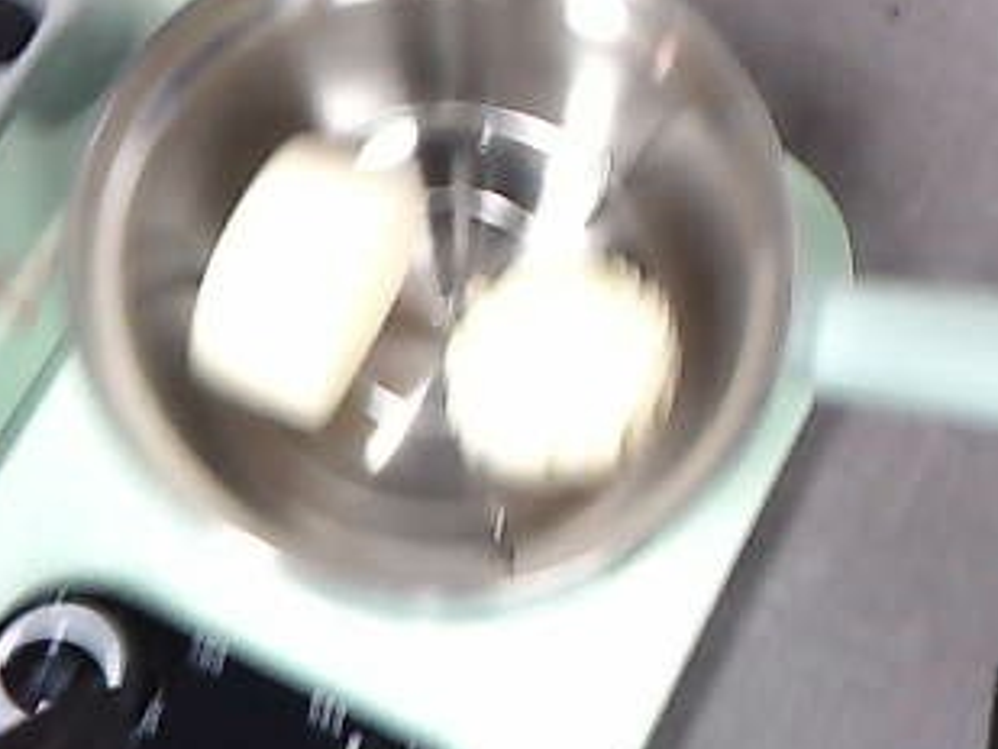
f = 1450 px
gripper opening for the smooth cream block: 1.6 in
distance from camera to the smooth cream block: 12.4 in
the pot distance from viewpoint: 13.4 in
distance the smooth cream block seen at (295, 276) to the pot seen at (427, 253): 1.5 in
